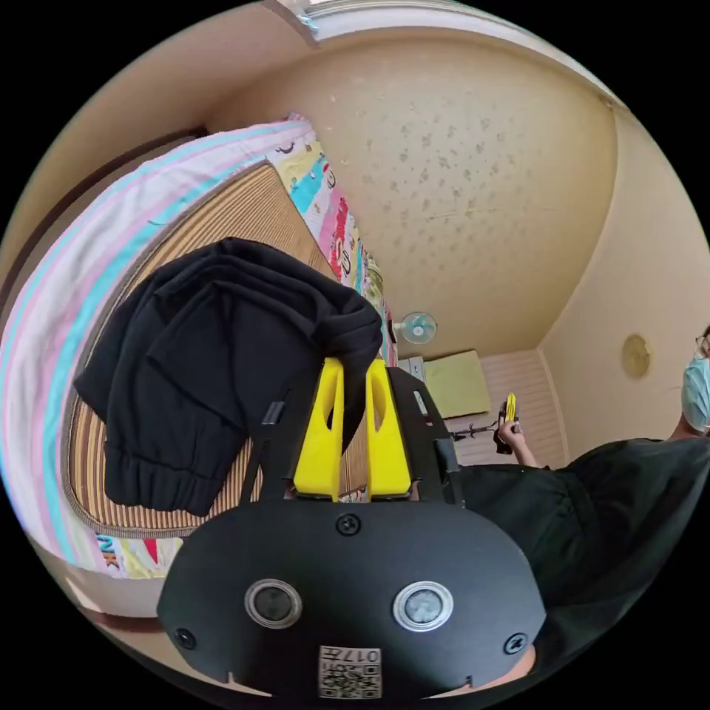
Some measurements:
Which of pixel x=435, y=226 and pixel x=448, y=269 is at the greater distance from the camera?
My answer is pixel x=448, y=269.

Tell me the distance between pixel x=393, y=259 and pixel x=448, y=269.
I'd say 0.53m.

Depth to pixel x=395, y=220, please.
Around 1.32m.

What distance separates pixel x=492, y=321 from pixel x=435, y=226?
About 1.59m, straight-line.

